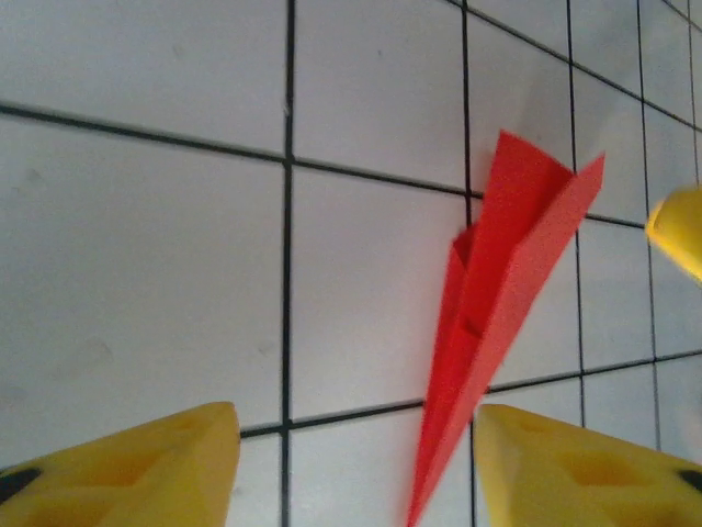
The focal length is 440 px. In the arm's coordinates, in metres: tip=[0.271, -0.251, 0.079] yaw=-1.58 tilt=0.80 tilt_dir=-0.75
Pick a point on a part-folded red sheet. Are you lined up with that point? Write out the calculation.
Part-folded red sheet: at (488, 251)
Going straight down, the gripper lands at: (239, 379)
Error right in the picture ≈ 0.117 m
Error up in the picture ≈ 0.052 m
Picture right, in the arm's axes = (cos(yaw), sin(yaw)) = (cos(-1.58), sin(-1.58)) = (-0.009, -1.000)
Picture up, in the arm's axes = (-sin(yaw), cos(yaw)) = (1.000, -0.009)
Move = error right * picture right + error up * picture up = 0.117 * (-0.009, -1.000) + 0.052 * (1.000, -0.009) = (0.051, -0.117) m
Goal = tip + move = (0.271, -0.251) + (0.051, -0.117) = (0.322, -0.368) m
Distance to move = sqrt(0.051^2 + (-0.117)^2) = 0.128 m
Lined up (within 0.02 m)? 0.128 >= 0.02, so no
